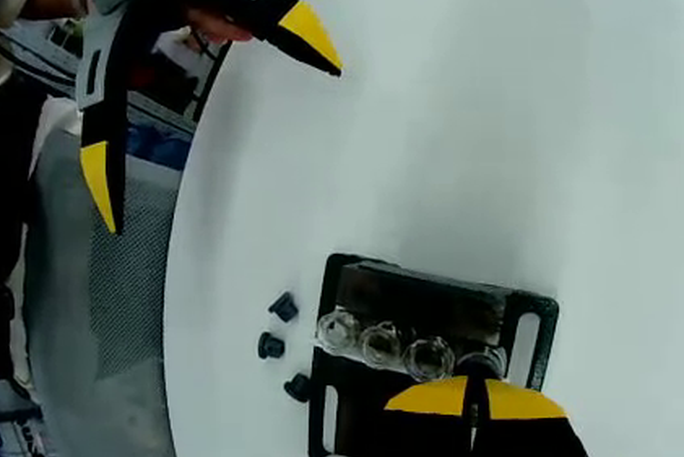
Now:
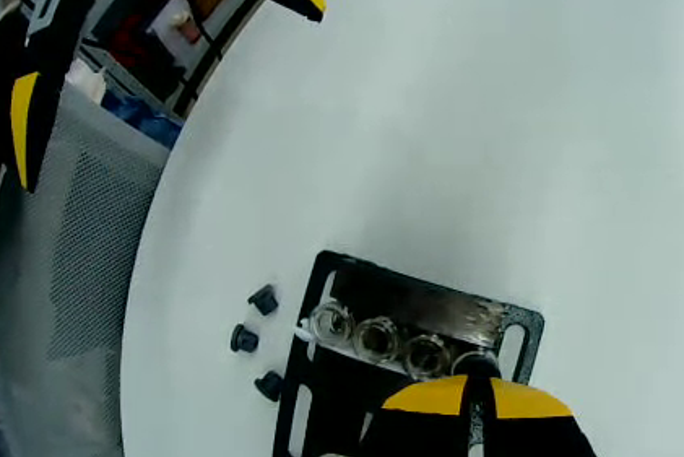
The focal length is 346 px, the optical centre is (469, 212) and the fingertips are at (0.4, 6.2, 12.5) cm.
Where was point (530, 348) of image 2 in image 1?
[546, 336]
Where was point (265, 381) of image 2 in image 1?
[294, 384]
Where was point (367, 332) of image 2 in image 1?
[372, 338]
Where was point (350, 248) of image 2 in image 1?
[360, 247]
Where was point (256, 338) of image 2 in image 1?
[281, 343]
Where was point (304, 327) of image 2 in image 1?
[317, 335]
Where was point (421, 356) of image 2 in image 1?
[429, 356]
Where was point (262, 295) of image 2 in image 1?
[281, 303]
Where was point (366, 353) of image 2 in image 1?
[372, 358]
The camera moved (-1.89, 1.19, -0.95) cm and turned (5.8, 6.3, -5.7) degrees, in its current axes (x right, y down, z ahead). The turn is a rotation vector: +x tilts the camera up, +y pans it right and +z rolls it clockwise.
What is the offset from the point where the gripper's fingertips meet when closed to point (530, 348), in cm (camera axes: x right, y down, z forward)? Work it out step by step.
In image 1: (546, 336)
Lens distortion: small
Corrected for the turn = (546, 336) rotated by (-5.8, -6.3, 5.7) degrees = (495, 380)
Disparity in x = 495 - 530 = -35 px
Pixels from centre = 495 - 469 = 26 px
Depth = (focal length * move right - pixels from centre * move ahead) / disparity = (346 * (-1.89) - 26 * (-0.95)) / (-35) = (-653.94 - (-24.7)) / (-35) = -629.24 / (-35) = 18.0 cm
Right of the camera: about 3.4 cm
Down from the camera: about 7.6 cm
Offset = (right, down, depth) - fingertips = (3.4, 7.6, 18.0) - (0.4, 6.2, 12.5) = (3.0, 1.4, 5.5) cm
Is that point where the fingertips would close? no
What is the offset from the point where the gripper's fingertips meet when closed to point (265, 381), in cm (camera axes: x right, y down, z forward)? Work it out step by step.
In image 1: (294, 384)
Lens distortion: large, but it has little effect on this depth
Corrected for the turn = (294, 384) rotated by (-5.8, -6.3, 5.7) degrees = (210, 421)
Disparity in x = 210 - 265 = -55 px
Pixels from centre = 210 - 469 = -259 px
Depth = (focal length * move right - pixels from centre * move ahead) / disparity = (346 * (-1.89) - (-259) * (-0.95)) / (-55) = (-653.94 - 246.05) / (-55) = -899.99 / (-55) = 16.4 cm
Right of the camera: about -12.4 cm
Down from the camera: about 10.2 cm
Offset = (right, down, depth) - fingertips = (-12.4, 10.2, 16.4) - (0.4, 6.2, 12.5) = (-12.8, 4.0, 3.9) cm
Is that point where the fingertips would close? no
